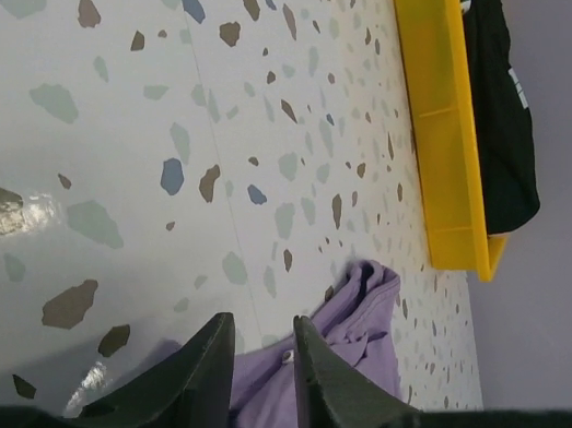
Question: If the image were rotated by two quarter turns, would the yellow basket at (x=430, y=24) sit on the left or right?
Answer: Left.

Question: If you faced the camera, which of your ears, right or left, would be nearer to the yellow basket at (x=430, y=24)?
Answer: Left.

